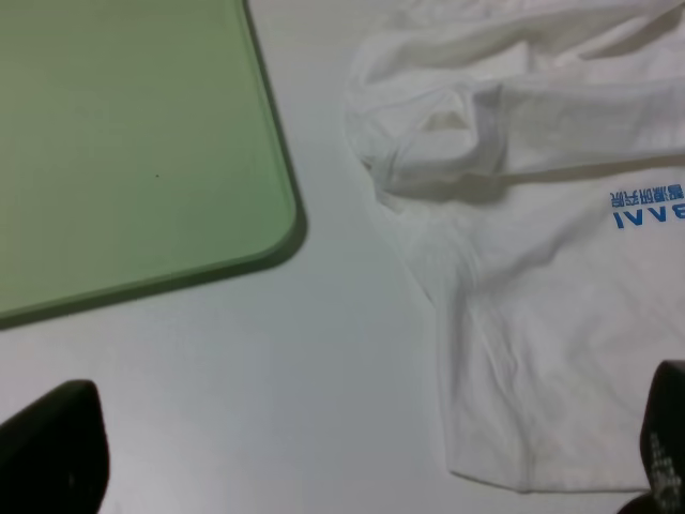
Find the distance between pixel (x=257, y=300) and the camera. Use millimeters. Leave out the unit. 359
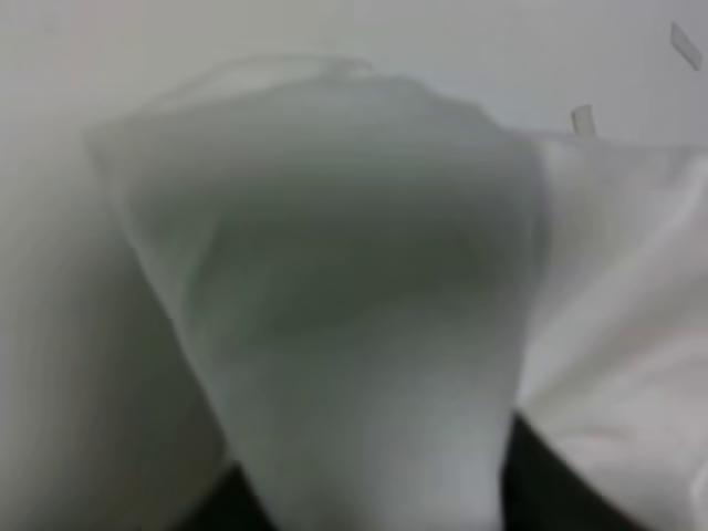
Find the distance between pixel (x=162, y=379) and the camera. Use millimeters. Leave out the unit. 126
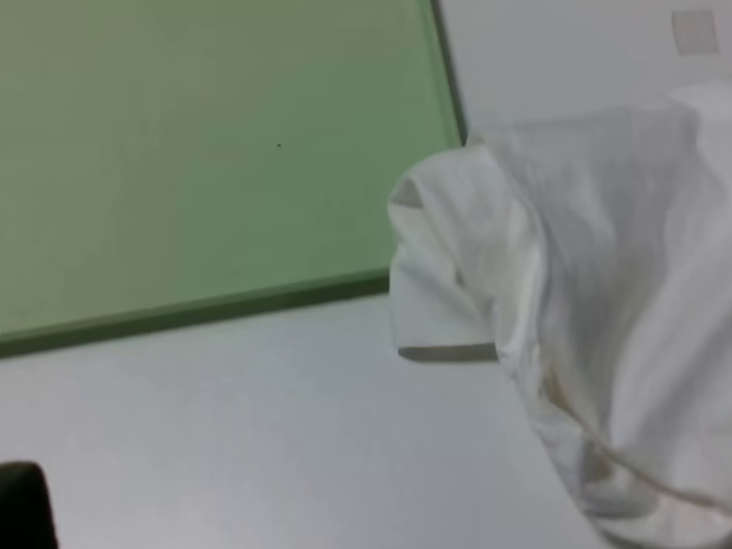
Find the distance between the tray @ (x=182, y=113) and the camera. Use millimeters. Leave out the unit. 362
